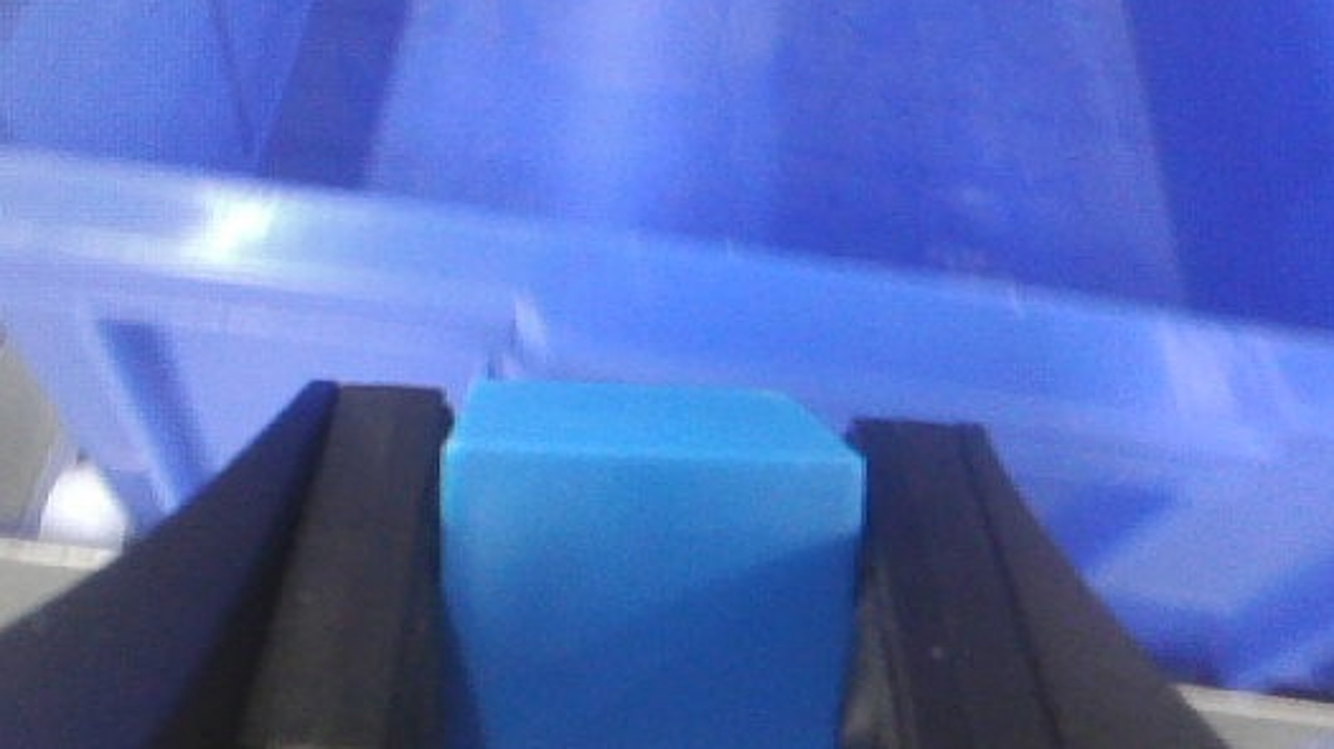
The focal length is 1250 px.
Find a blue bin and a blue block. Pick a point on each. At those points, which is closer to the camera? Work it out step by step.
Blue bin: at (949, 46), depth ≈ 47.8 cm
Blue block: at (651, 542), depth ≈ 9.9 cm
Comparison: 9.9 < 47.8
Answer: blue block
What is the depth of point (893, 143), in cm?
44.7
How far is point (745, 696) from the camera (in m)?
0.102
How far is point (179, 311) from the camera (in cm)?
20.9
